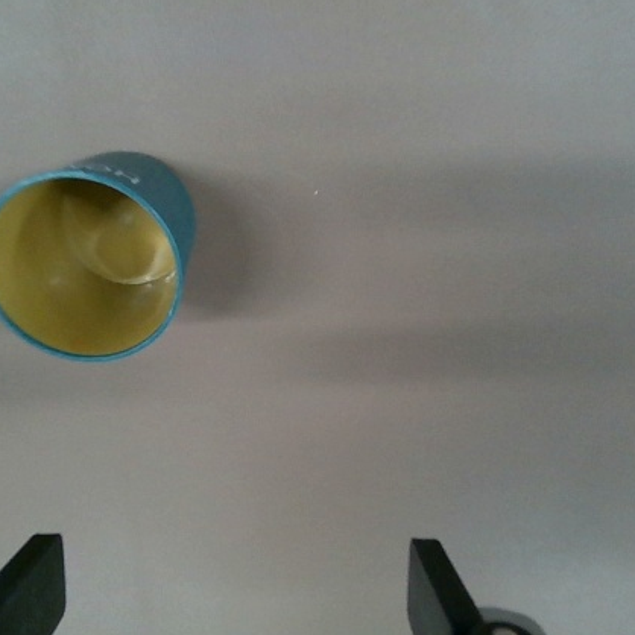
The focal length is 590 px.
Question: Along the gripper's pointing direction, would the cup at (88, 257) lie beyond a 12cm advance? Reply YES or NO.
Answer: YES.

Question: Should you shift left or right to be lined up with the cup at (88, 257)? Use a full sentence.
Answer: Compared with the jaws, the cup at (88, 257) is off to the left.

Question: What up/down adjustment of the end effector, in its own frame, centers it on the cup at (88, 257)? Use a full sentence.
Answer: The up/down move of the end effector in its own frame that lines it up with the cup at (88, 257) is 8.4cm up.

